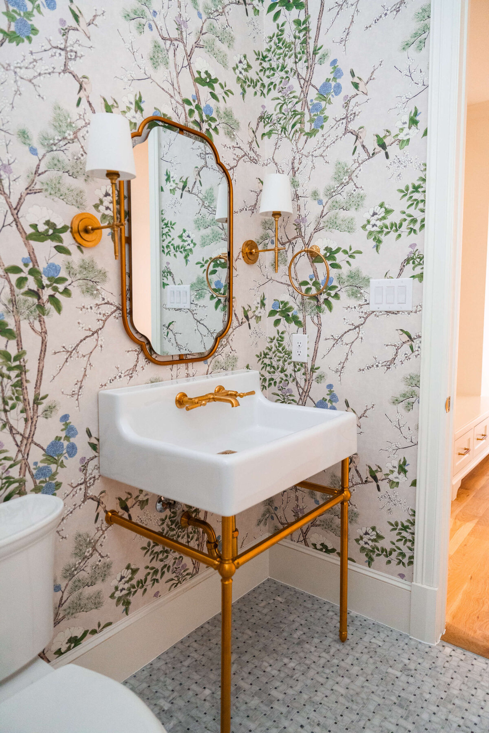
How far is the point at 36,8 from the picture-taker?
3.76ft

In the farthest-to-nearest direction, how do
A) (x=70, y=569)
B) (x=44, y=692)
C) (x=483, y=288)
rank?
(x=483, y=288)
(x=70, y=569)
(x=44, y=692)

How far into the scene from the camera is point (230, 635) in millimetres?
1148

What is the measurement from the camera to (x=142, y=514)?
1.54m

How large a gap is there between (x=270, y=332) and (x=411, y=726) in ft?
4.66

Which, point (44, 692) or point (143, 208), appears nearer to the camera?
point (44, 692)

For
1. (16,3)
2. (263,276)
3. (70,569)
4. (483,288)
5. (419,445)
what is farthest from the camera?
(483,288)

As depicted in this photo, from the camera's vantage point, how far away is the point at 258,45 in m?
1.89

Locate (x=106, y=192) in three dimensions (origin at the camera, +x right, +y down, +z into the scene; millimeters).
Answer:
(-407, -511, 1351)

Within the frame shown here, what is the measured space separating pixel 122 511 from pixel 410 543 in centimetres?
103

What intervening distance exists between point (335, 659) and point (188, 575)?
0.58 metres

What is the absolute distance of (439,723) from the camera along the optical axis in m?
1.30

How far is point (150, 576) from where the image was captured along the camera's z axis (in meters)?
1.57

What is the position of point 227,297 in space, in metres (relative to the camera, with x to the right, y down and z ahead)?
(-0.07, -0.27, 1.81)

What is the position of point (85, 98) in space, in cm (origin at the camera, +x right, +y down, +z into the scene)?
(-44, -74, 128)

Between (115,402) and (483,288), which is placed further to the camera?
(483,288)

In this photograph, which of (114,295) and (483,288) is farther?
(483,288)

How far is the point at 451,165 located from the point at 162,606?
1766mm

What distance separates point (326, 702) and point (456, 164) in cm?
173

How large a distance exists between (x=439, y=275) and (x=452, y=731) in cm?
134

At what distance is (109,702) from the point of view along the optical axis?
2.85 ft

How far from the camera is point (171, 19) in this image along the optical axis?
1.50 metres

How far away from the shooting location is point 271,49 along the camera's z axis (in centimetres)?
189
